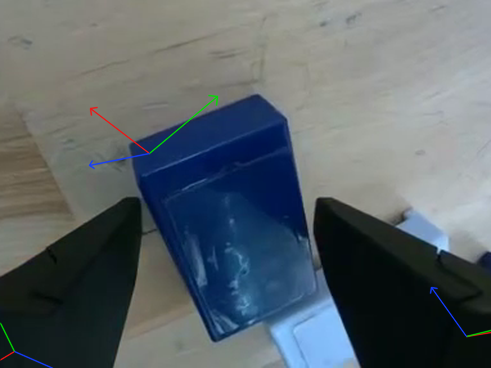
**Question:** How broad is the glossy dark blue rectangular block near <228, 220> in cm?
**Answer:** 3.3 cm

